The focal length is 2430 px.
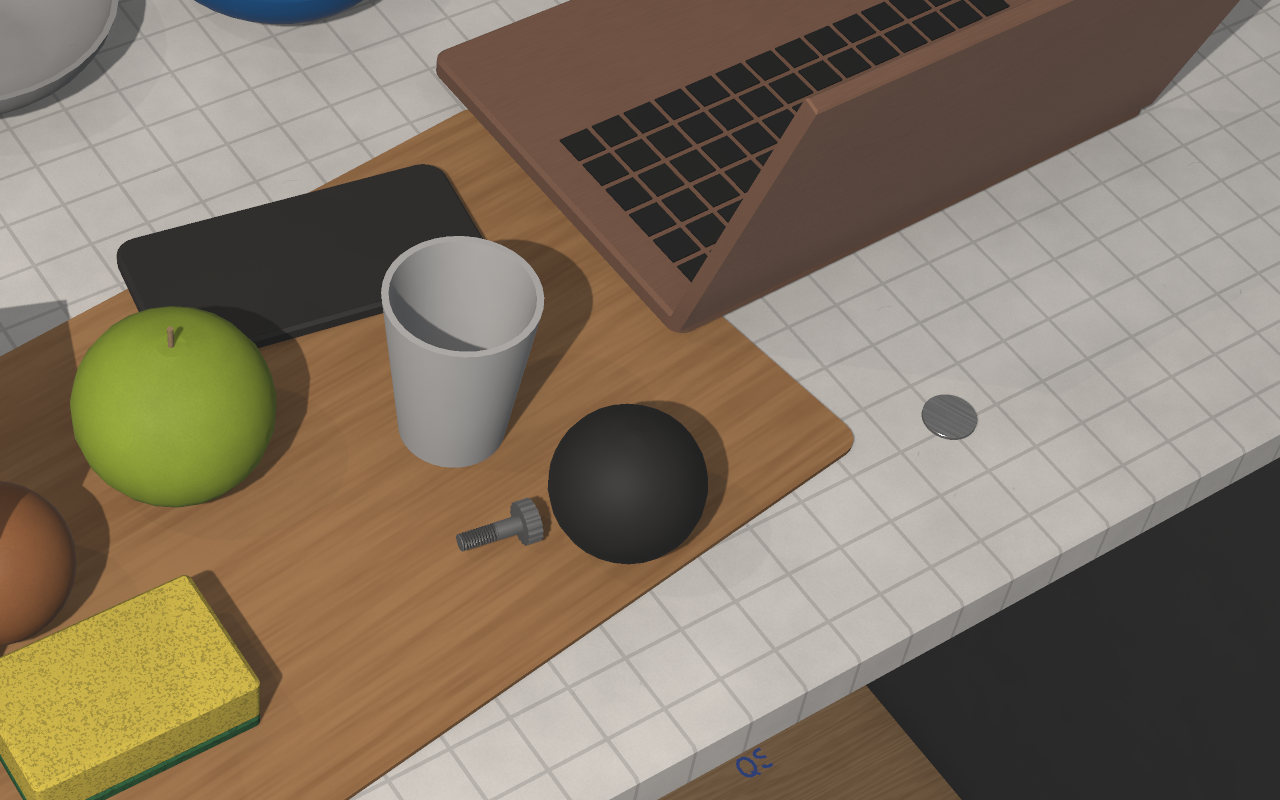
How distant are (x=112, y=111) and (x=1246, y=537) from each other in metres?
0.796

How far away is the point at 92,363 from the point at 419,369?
0.131m

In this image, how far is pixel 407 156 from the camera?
3.821 feet

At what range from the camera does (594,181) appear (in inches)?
45.33

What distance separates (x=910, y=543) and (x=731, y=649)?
3.96 inches

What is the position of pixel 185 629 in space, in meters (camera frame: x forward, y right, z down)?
(0.944, -0.177, 0.089)

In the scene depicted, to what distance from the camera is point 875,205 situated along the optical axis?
1.106 metres

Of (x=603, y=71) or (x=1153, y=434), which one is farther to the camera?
(x=603, y=71)

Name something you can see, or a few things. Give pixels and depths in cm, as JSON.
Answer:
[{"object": "phone", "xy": [296, 254], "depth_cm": 110.5}, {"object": "laptop", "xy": [855, 156], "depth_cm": 102.1}]

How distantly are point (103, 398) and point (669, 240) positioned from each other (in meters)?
0.289

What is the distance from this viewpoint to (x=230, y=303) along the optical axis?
3.550 ft

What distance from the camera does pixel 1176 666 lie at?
5.548ft

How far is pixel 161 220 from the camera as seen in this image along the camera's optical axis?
1124 mm

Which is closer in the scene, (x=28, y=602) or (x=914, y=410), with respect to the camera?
(x=28, y=602)

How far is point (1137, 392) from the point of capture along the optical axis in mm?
1125

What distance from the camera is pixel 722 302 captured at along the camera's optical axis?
110.1 centimetres

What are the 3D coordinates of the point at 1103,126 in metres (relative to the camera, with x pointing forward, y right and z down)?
(1.222, 0.233, -0.138)

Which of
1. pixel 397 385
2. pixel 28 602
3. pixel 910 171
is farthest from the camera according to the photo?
pixel 910 171
